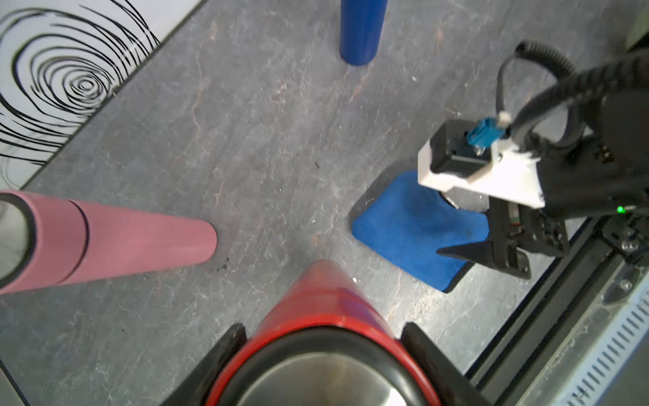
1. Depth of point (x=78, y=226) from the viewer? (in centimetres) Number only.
16.9
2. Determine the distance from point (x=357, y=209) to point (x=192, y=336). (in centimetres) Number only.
31.1
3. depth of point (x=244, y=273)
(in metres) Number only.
0.353
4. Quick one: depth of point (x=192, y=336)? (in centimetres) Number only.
34.5
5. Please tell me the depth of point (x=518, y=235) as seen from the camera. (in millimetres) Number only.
179
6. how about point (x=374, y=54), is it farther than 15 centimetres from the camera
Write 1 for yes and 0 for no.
1
